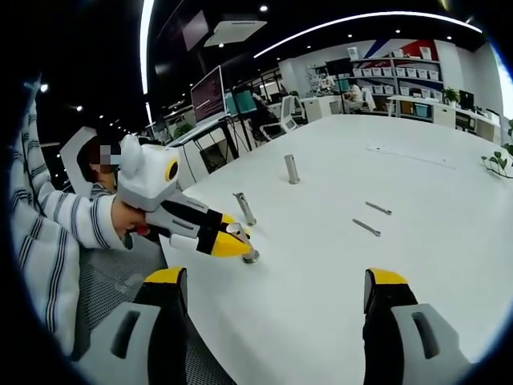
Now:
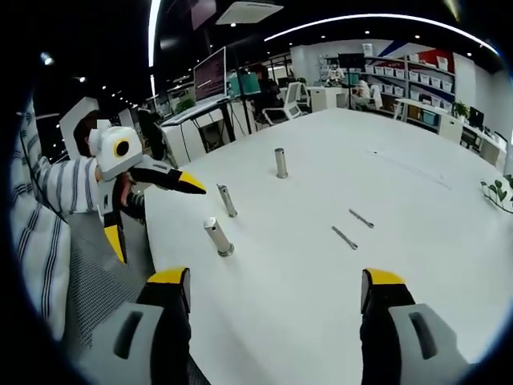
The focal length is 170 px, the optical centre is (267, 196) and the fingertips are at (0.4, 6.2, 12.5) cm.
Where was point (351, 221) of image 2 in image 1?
[369, 212]
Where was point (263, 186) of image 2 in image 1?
[277, 192]
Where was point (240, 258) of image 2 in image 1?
[266, 264]
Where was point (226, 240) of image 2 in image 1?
[251, 247]
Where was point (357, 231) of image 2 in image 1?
[377, 219]
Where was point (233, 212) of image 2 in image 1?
[252, 220]
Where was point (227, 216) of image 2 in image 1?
[246, 225]
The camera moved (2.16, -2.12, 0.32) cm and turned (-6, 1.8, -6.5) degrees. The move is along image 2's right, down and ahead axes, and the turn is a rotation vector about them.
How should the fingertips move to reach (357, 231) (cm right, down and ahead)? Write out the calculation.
In image 1: (377, 219)
Lens distortion: too large to triangulate
Estimated depth ≈ 22.8 cm
Right of the camera ≈ 13.5 cm
Down from the camera ≈ 5.3 cm
From the fingertips = (right, down, depth) − fingertips = (13.5, 5.3, 22.8) − (0.4, 6.2, 12.5) = (13.1, -0.9, 10.3) cm
Between the fingers? no
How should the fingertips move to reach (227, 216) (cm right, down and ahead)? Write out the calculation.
In image 1: (246, 225)
Lens distortion: small
Corrected for the turn = (246, 225) rotated by (6, -1.8, 6.5) degrees = (239, 204)
Disparity in x = 239 − 227 = 12 px
Pixels from centre = 239 − 267 = -28 px
Depth = (focal length × move right − pixels from centre × move ahead) ÷ disparity = (170 × 2.16 − (-28) × 0.32) ÷ 12 = (367.2 − (-8.96)) ÷ 12 = 376.16 ÷ 12 = 31.3 cm
Right of the camera ≈ -7.6 cm
Down from the camera ≈ 3.8 cm
From the fingertips = (right, down, depth) − fingertips = (-7.6, 3.8, 31.3) − (0.4, 6.2, 12.5) = (-8.0, -2.4, 18.8) cm
Between the fingers? no
